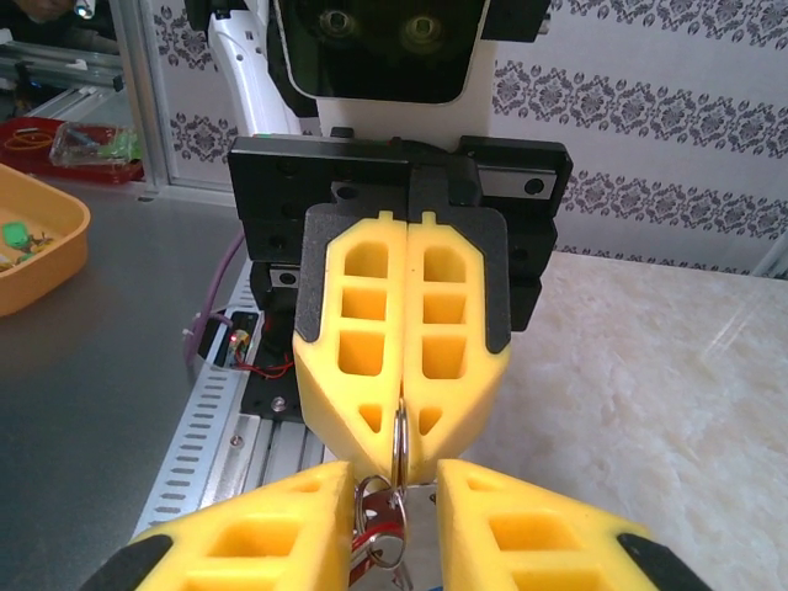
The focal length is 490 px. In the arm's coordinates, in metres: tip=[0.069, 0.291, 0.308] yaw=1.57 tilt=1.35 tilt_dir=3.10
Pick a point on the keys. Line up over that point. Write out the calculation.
Keys: pixel (376, 516)
Spot straight below the gripper: (393, 498)
Error right in the image: about -0.002 m
Error up in the image: about 0.003 m
Image right, in the arm's axes = (cos(yaw), sin(yaw)) = (cos(1.57), sin(1.57)) = (0.001, 1.000)
Image up, in the arm's axes = (-sin(yaw), cos(yaw)) = (-1.000, 0.001)
Move = error right * image right + error up * image up = -0.002 * (0.001, 1.000) + 0.003 * (-1.000, 0.001) = (-0.003, -0.002) m
New position = tip + move = (0.069, 0.291) + (-0.003, -0.002) = (0.066, 0.289) m
Distance to move = sqrt((-0.003)^2 + (-0.002)^2) = 0.004 m
Lined up to begin with (within 0.02 m)? 0.004 < 0.02, so yes
